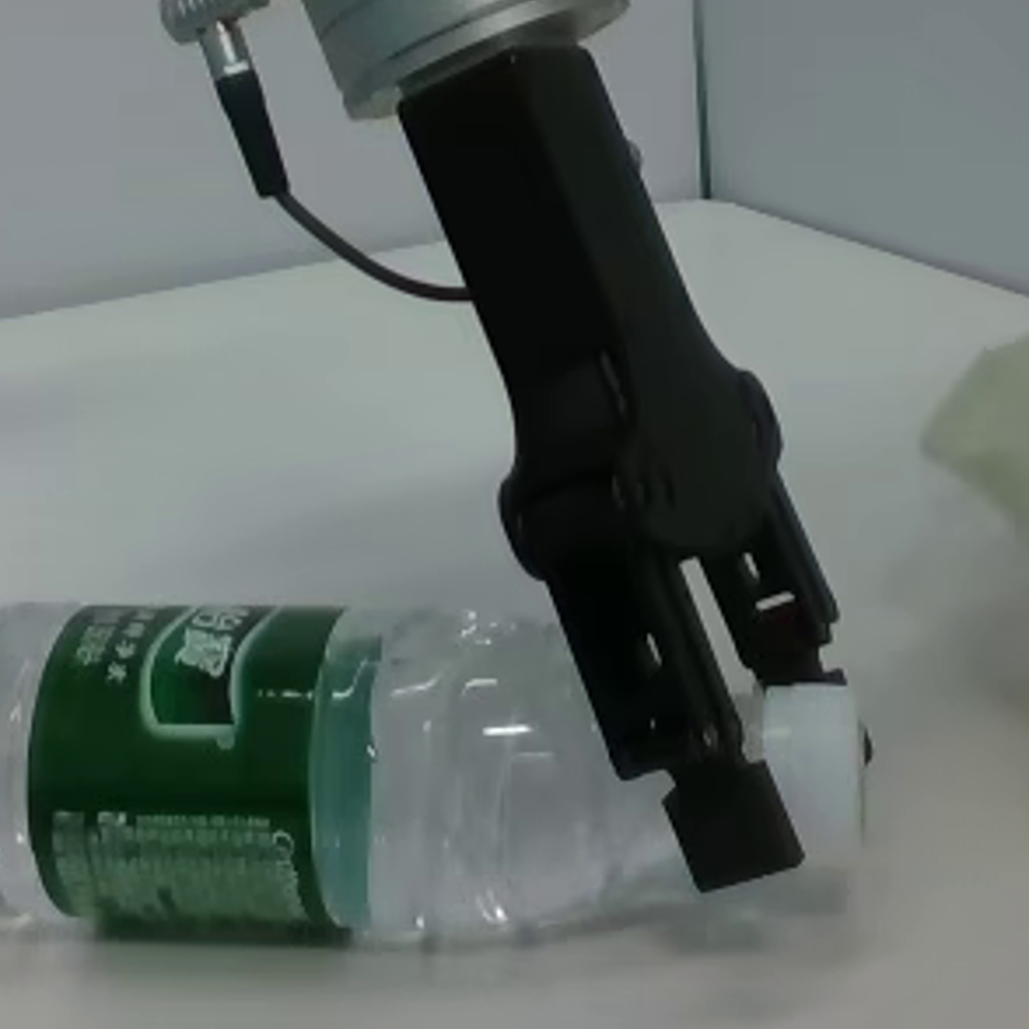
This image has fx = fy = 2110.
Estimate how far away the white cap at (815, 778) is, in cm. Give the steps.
True size ≈ 3.2 cm
Endpoints: (808, 683), (822, 868)
Apparent size = √((822 - 808)² + (868 - 683)²) = 186 px
Distance = focal length · true size / apparent size = 2110 · 3.2 / 186 = 36.3 cm
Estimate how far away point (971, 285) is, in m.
0.81
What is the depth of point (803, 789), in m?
0.37
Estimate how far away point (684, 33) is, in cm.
97.2
